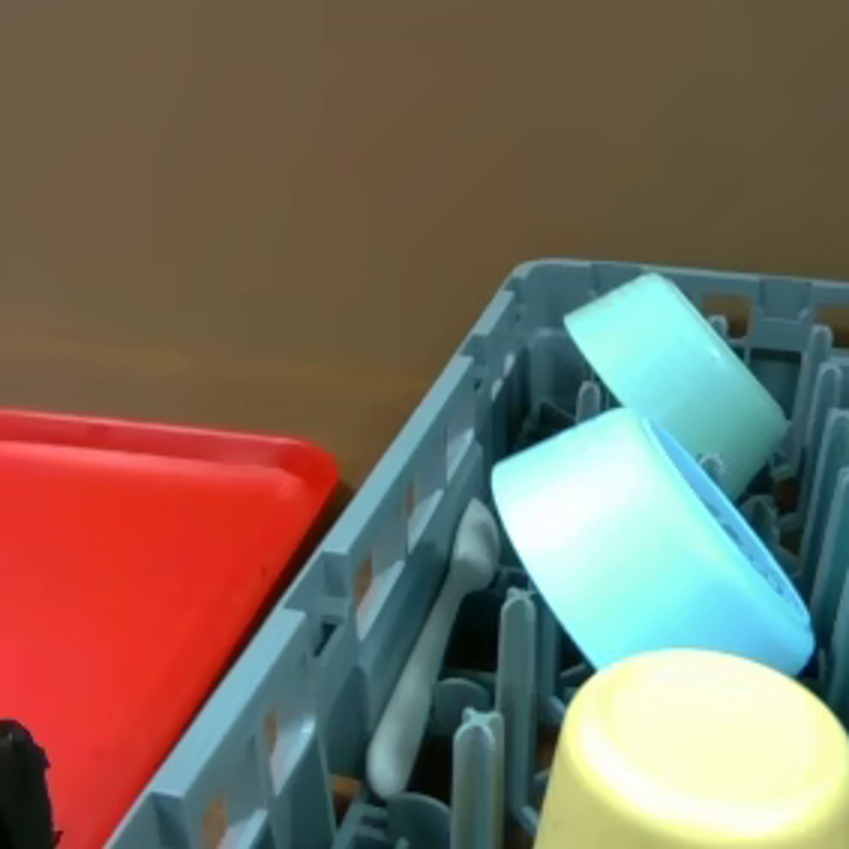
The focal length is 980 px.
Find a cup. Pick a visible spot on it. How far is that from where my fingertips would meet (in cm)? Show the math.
Where the fingertips would meet: at (503, 772), depth: about 9.5 cm
Cup: at (658, 355), depth: about 40.5 cm
Forward = object depth - fingertip depth = 40.5 - 9.5 = 31.0 cm
Right of the fingertips: about 6.4 cm
Down from the fingertips: about -5.9 cm
Total distance = sqrt(forward^2 + right^2 + down^2) = sqrt(31.0^2 + 6.4^2 + (-5.9)^2) = 32.2 cm
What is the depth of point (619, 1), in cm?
54.3
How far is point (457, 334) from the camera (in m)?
0.65
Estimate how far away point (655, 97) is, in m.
0.56
